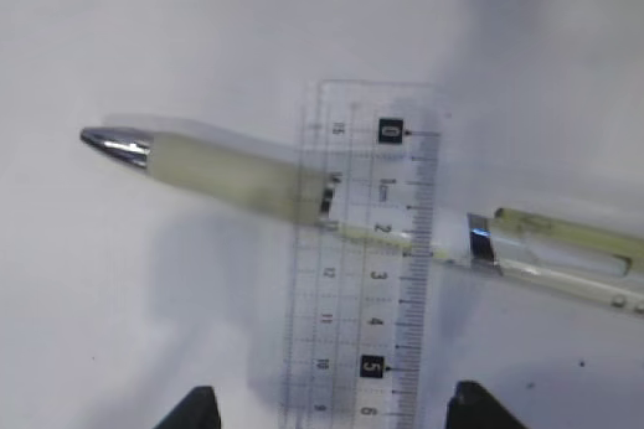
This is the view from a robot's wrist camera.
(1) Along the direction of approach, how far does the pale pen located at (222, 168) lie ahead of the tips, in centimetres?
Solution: About 3.0 centimetres.
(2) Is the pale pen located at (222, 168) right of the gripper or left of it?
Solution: From what I can see, left.
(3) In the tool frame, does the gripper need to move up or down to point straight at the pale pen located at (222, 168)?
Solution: You'd move up.
